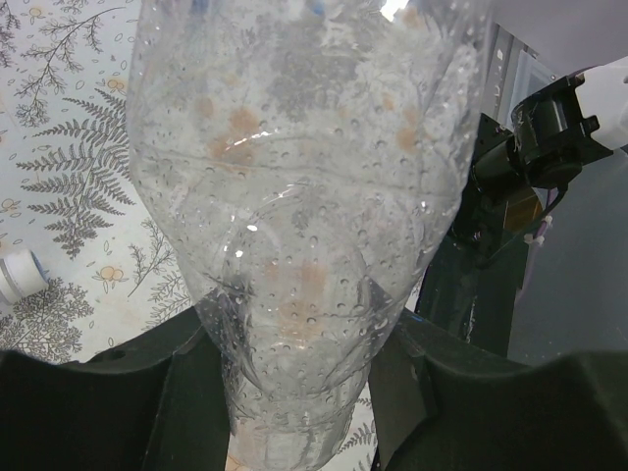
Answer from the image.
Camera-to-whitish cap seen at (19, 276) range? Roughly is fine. Close to 24 centimeters.
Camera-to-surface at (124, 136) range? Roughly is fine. Close to 34 centimeters.
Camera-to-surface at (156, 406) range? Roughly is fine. Close to 6 centimeters.
